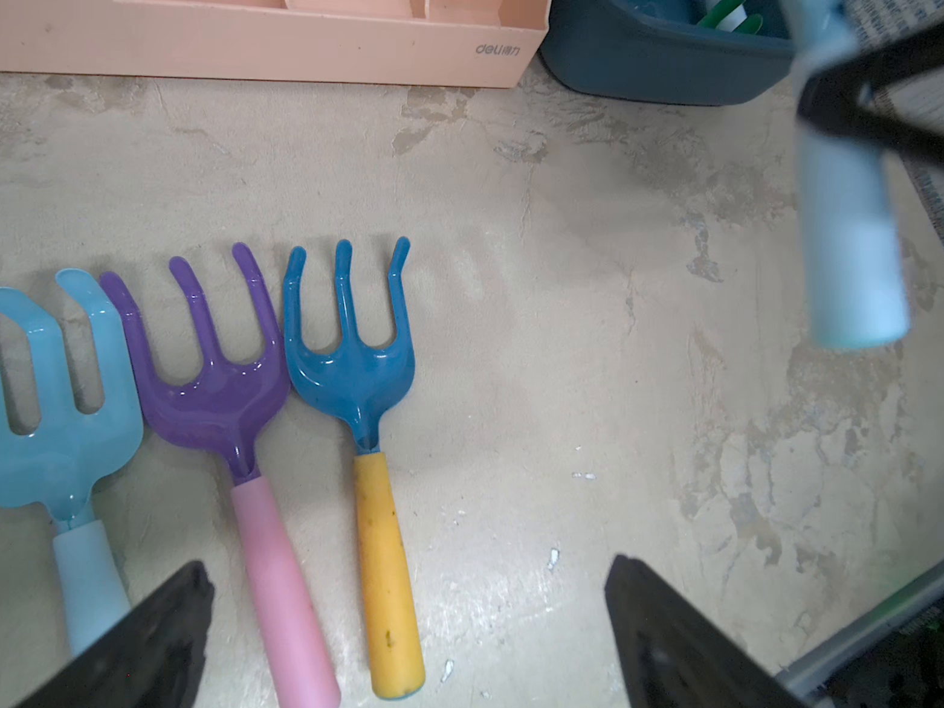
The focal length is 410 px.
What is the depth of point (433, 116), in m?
0.28
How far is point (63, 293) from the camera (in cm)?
20.1
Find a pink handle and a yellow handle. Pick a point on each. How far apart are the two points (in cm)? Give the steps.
Pink handle: pixel (295, 653), depth ≈ 17.5 cm
Yellow handle: pixel (392, 625), depth ≈ 18.7 cm
Difference in the image plane ≈ 4.1 cm
Depth difference = 18.7 − 17.5 = 1.2 cm
Straight-line distance = √(difference in the image plane² + depth difference²) = √(4.1² + 1.2²) = 4.3 cm
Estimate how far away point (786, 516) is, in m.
0.28
